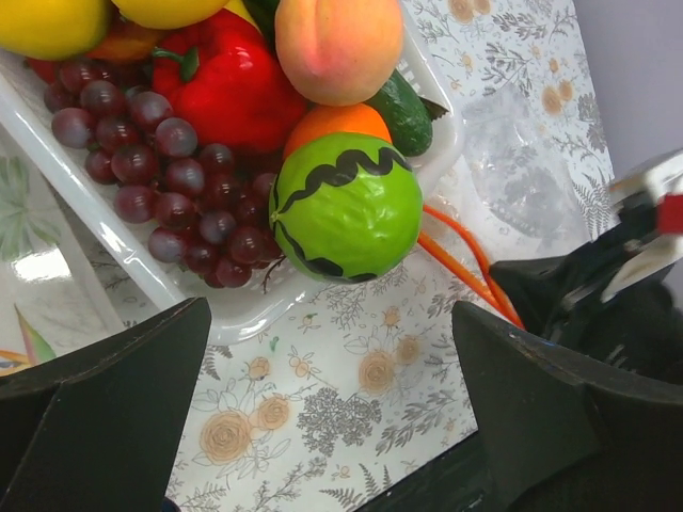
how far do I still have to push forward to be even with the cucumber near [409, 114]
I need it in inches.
Approximately 7.7 in
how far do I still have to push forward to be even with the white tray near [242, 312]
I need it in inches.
Approximately 1.9 in
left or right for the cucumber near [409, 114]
Right
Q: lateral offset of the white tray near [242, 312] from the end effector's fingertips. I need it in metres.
Left by 0.051 m
